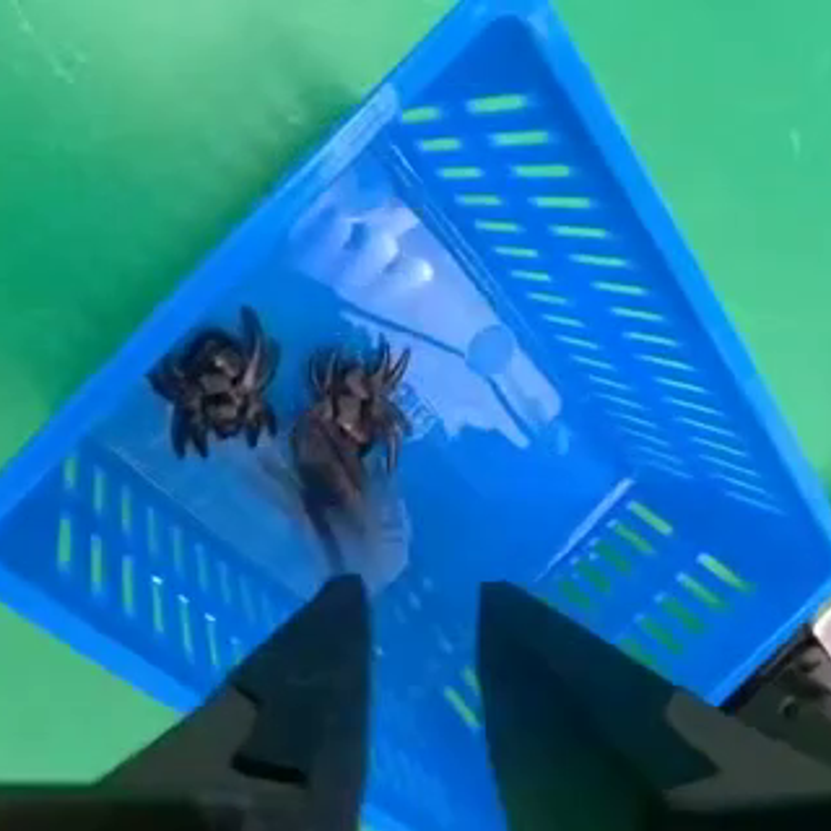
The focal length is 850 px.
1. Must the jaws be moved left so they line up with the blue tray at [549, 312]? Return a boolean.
false
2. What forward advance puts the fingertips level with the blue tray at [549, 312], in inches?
3
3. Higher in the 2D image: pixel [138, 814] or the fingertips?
the fingertips
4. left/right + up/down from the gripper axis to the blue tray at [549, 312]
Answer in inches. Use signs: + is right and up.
[1, 1]
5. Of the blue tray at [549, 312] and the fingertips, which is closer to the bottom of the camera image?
the fingertips
